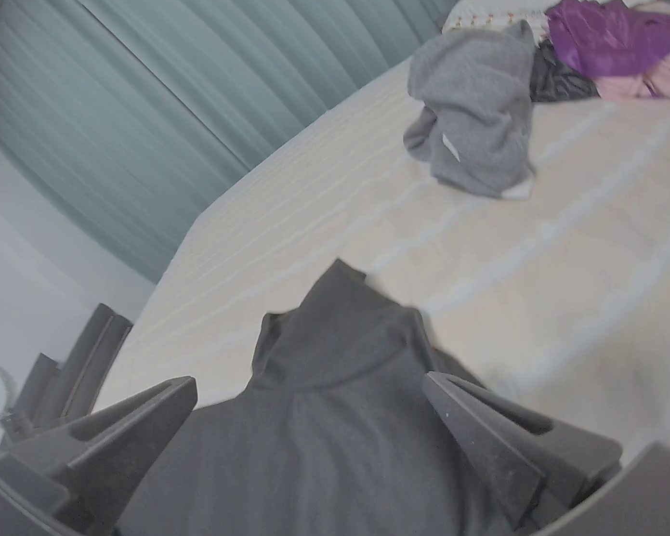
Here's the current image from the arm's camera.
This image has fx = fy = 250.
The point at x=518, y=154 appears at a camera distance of 0.177 meters.
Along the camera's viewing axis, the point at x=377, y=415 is 0.162 meters out.
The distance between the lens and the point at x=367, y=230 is 0.300 meters.
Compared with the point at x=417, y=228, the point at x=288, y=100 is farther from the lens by 0.877 meters.
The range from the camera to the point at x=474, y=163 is 0.201 meters.
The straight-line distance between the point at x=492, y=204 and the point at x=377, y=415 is 0.206 meters.
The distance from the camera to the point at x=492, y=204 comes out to 0.214 meters.
